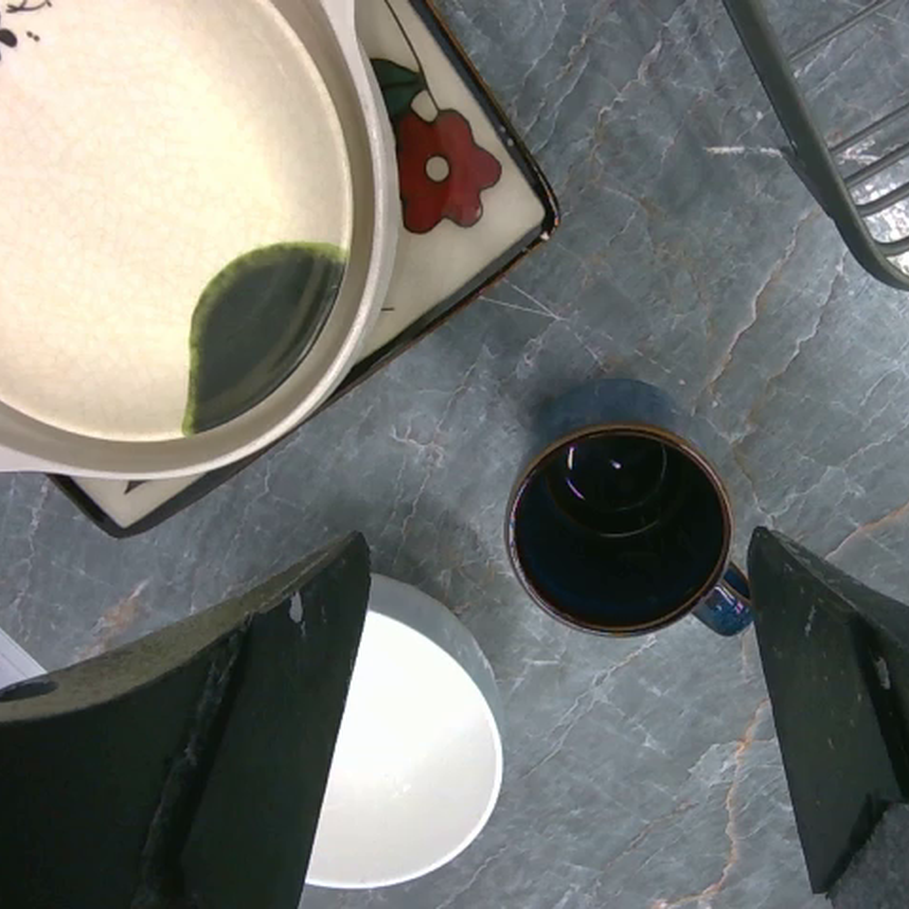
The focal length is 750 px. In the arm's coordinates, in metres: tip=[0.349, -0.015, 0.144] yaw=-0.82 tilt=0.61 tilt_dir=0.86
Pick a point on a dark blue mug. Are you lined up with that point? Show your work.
Dark blue mug: pixel (618, 527)
Going straight down, the gripper lands at: (590, 410)
Gap right in the picture ≈ 0.011 m
Gap up in the picture ≈ -0.039 m
Picture right, in the arm's axes = (cos(yaw), sin(yaw)) = (cos(-0.82), sin(-0.82)) = (0.682, -0.731)
Picture up, in the arm's axes = (-sin(yaw), cos(yaw)) = (0.731, 0.682)
Move = gap right × picture right + gap up × picture up = 0.011 × (0.682, -0.731) + (-0.039) × (0.731, 0.682) = (-0.021, -0.035) m
Target = tip + move = (0.349, -0.015) + (-0.021, -0.035) = (0.328, -0.050) m
Distance to move = √((-0.021)² + (-0.035)²) = 0.041 m
Lined up (within 0.02 m)? 0.041 ≥ 0.02, so no
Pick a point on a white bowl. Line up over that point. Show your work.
White bowl: pixel (398, 769)
Going straight down, the gripper lands at: (590, 410)
Gap right in the picture ≈ -0.070 m
Gap up in the picture ≈ -0.131 m
Picture right, in the arm's axes = (cos(yaw), sin(yaw)) = (cos(-0.82), sin(-0.82)) = (0.682, -0.731)
Picture up, in the arm's axes = (-sin(yaw), cos(yaw)) = (0.731, 0.682)
Move = gap right × picture right + gap up × picture up = -0.070 × (0.682, -0.731) + (-0.131) × (0.731, 0.682) = (-0.144, -0.038) m
Target = tip + move = (0.349, -0.015) + (-0.144, -0.038) = (0.205, -0.053) m
Distance to move = √((-0.144)² + (-0.038)²) = 0.149 m
Lined up already (within 0.02 m)? 0.149 ≥ 0.02, so no
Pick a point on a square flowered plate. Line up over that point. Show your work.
Square flowered plate: pixel (457, 175)
Going straight down, the gripper lands at: (590, 410)
Gap right in the picture ≈ -0.042 m
Gap up in the picture ≈ 0.082 m
Picture right, in the arm's axes = (cos(yaw), sin(yaw)) = (cos(-0.82), sin(-0.82)) = (0.682, -0.731)
Picture up, in the arm's axes = (-sin(yaw), cos(yaw)) = (0.731, 0.682)
Move = gap right × picture right + gap up × picture up = -0.042 × (0.682, -0.731) + 0.082 × (0.731, 0.682) = (0.031, 0.087) m
Target = tip + move = (0.349, -0.015) + (0.031, 0.087) = (0.380, 0.072) m
Distance to move = √(0.031² + 0.087²) = 0.092 m
Lined up already (within 0.02 m)? 0.092 ≥ 0.02, so no
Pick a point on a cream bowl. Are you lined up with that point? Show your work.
Cream bowl: pixel (139, 228)
Going straight down, the gripper lands at: (590, 410)
Gap right in the picture ≈ -0.143 m
Gap up in the picture ≈ 0.067 m
Picture right, in the arm's axes = (cos(yaw), sin(yaw)) = (cos(-0.82), sin(-0.82)) = (0.682, -0.731)
Picture up, in the arm's axes = (-sin(yaw), cos(yaw)) = (0.731, 0.682)
Move = gap right × picture right + gap up × picture up = -0.143 × (0.682, -0.731) + 0.067 × (0.731, 0.682) = (-0.049, 0.150) m
Target = tip + move = (0.349, -0.015) + (-0.049, 0.150) = (0.300, 0.135) m
Distance to move = √((-0.049)² + 0.150²) = 0.158 m
Lined up (within 0.02 m)? 0.158 ≥ 0.02, so no
